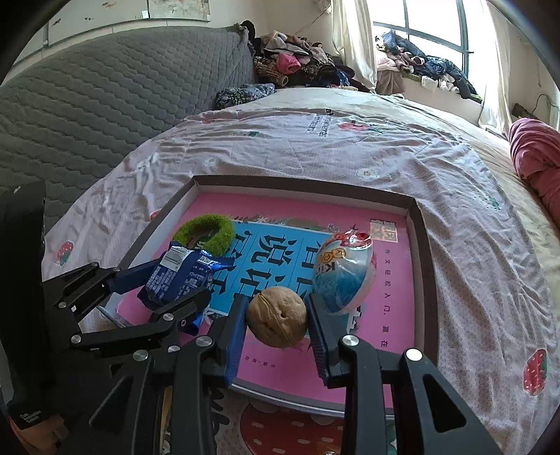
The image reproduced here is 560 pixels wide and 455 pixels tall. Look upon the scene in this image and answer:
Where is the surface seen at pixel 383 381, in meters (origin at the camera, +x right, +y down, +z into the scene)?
(0.039, 0.051, 0.061)

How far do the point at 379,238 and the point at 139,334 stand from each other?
0.23 meters

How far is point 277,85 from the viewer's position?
47.40 inches

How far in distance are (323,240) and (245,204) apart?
0.12m

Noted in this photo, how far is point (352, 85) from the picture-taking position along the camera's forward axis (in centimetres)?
140.0

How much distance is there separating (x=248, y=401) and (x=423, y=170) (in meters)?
0.39

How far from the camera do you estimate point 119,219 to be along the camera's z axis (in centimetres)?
29.9

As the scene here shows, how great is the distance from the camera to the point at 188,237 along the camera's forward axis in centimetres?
23.2

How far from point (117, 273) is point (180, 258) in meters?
0.06

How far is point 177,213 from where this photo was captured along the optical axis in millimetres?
270

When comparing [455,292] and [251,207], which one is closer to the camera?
[455,292]

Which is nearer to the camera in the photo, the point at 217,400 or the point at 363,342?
the point at 363,342

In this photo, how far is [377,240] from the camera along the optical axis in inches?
8.42

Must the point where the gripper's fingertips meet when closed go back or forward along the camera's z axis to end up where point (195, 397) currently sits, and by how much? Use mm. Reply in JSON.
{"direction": "back", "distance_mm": 83}

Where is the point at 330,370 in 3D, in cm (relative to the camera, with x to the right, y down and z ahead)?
(1.8, 4.4, 6.4)

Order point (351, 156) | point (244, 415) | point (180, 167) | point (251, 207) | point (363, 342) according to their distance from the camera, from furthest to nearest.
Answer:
point (180, 167) > point (351, 156) > point (251, 207) > point (244, 415) > point (363, 342)

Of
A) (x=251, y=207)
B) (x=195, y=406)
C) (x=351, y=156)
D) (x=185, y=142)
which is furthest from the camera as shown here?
(x=185, y=142)

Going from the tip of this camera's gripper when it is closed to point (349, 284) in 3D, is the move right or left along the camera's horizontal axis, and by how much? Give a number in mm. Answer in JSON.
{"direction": "right", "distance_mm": 46}

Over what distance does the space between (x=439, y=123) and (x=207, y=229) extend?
3.241ft

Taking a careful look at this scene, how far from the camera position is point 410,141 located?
0.38m

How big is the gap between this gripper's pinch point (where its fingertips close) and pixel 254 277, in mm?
76

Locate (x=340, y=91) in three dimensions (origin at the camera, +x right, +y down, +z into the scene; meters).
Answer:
(0.372, -0.919, 1.005)

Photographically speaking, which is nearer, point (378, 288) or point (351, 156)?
point (378, 288)

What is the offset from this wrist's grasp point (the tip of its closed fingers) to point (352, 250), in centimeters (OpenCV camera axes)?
(5.2, -3.3, 1.7)

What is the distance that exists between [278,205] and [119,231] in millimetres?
258

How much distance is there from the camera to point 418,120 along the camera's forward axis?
1.949ft

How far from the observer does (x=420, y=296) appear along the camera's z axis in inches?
6.23
